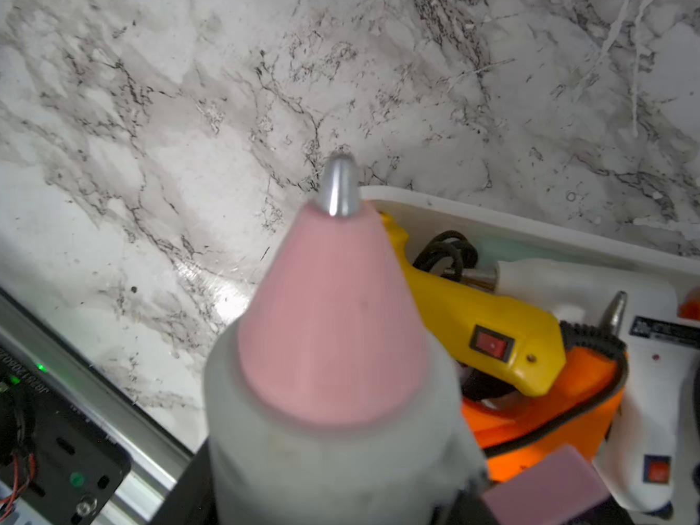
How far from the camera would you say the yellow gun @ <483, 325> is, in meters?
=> That's 0.159 meters.
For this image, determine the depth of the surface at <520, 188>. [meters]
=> It's roughly 0.222 meters from the lens.
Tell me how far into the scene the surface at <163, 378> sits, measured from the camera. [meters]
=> I'd say 0.233 meters.
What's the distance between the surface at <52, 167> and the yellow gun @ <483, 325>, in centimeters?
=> Estimated: 27.3 centimeters.
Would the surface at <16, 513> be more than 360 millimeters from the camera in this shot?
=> Nope
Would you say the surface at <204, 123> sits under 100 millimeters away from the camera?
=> Nope
